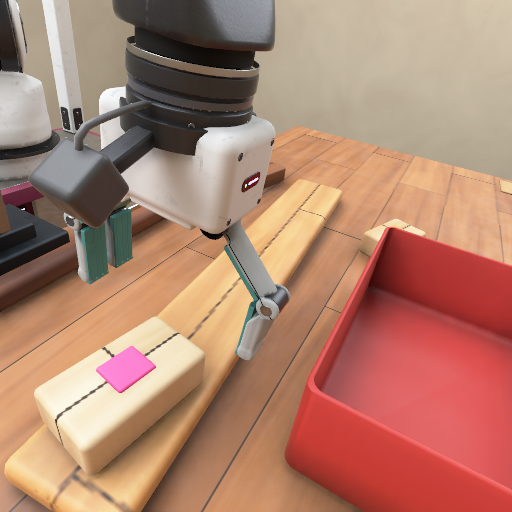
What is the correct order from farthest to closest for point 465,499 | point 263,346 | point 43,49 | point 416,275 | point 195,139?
point 43,49, point 416,275, point 263,346, point 465,499, point 195,139

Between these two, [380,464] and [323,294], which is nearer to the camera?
[380,464]

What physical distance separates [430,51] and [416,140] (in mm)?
467

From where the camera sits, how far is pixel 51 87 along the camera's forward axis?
2.028 metres

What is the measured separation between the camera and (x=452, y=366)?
14.33 inches

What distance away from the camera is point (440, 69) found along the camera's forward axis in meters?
1.984

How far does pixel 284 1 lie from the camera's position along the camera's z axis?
219.7 cm

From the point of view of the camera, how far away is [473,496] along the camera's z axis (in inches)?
7.58

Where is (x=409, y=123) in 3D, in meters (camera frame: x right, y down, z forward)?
(0.912, -0.788, 2.170)

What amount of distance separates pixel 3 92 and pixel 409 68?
2.124 metres

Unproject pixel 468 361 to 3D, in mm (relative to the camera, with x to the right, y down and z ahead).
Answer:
(217, 108, 372)

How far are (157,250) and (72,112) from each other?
1.484 ft

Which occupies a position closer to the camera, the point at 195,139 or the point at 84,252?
the point at 195,139

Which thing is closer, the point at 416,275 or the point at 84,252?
the point at 84,252

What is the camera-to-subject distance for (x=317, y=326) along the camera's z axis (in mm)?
393

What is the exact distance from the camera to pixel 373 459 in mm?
217

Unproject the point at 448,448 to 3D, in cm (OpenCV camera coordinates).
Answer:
(15.3, 15.3, 29.0)

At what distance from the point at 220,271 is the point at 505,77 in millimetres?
2174

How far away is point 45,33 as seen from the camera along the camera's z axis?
189.9 centimetres

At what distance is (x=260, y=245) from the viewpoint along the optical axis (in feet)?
1.555

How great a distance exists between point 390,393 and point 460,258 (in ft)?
0.553

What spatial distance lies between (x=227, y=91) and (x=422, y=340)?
0.339 metres

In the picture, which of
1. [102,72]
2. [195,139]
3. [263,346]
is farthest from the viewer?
[102,72]
